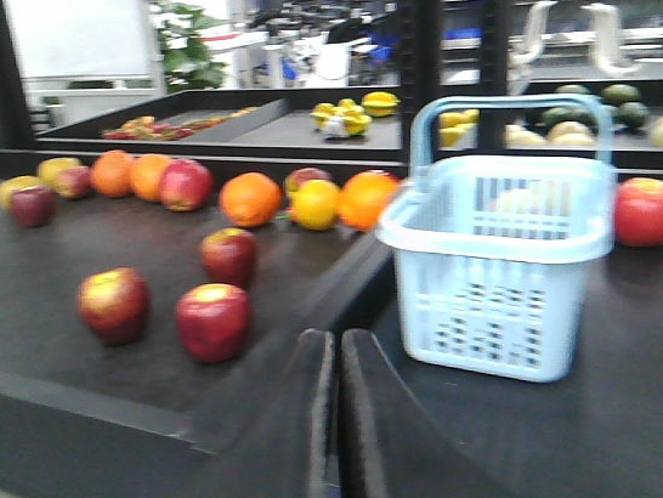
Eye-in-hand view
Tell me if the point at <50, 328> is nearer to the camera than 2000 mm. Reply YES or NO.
YES

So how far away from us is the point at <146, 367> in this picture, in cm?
about 64.4 cm

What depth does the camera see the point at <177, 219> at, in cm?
about 108.9 cm

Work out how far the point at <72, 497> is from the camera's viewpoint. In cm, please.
about 51.0 cm

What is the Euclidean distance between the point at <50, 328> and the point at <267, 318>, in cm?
about 26.7 cm

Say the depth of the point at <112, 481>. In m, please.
about 0.479 m

